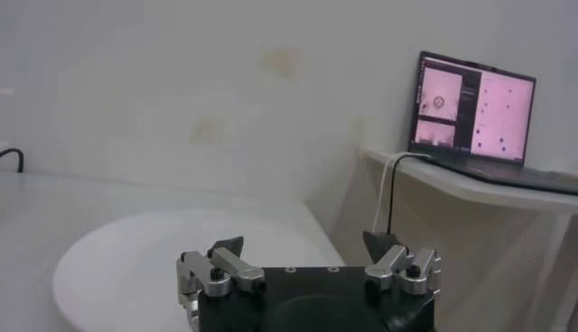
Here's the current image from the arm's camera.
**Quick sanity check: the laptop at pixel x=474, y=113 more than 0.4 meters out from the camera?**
yes

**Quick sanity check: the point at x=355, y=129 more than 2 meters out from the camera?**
no

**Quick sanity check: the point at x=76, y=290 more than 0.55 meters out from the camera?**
no

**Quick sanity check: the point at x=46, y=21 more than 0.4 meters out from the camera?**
yes

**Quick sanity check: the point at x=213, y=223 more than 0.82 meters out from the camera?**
no

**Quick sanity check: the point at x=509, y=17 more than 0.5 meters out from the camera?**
yes

